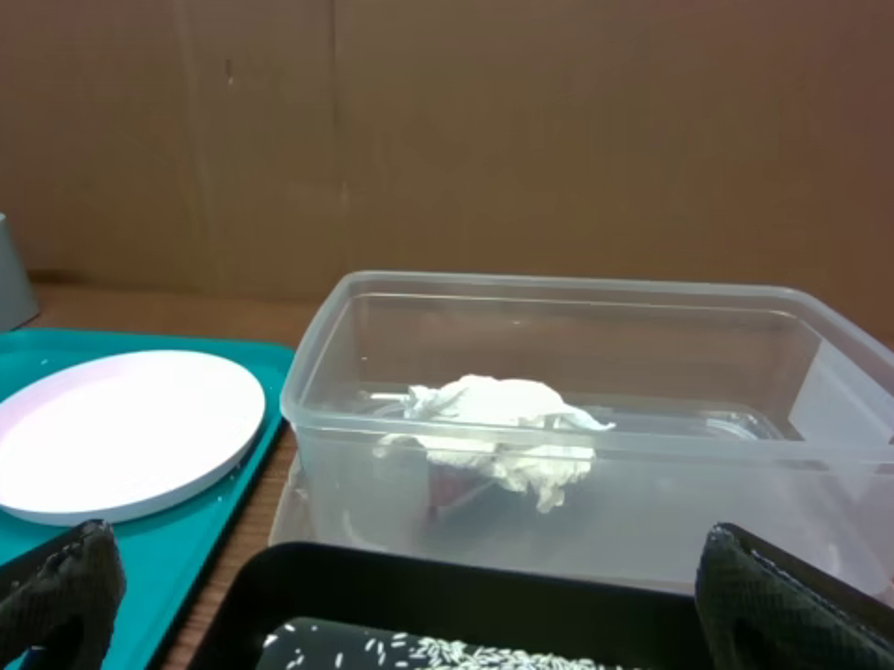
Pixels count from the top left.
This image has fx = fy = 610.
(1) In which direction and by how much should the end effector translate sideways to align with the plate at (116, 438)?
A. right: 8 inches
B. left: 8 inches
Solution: B
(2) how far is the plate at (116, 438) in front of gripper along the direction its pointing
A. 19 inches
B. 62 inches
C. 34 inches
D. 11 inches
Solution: D
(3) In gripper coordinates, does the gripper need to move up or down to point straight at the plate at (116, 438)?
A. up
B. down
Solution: B
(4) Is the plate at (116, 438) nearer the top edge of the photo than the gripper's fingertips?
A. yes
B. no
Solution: A
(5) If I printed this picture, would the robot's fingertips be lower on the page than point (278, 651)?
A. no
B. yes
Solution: A
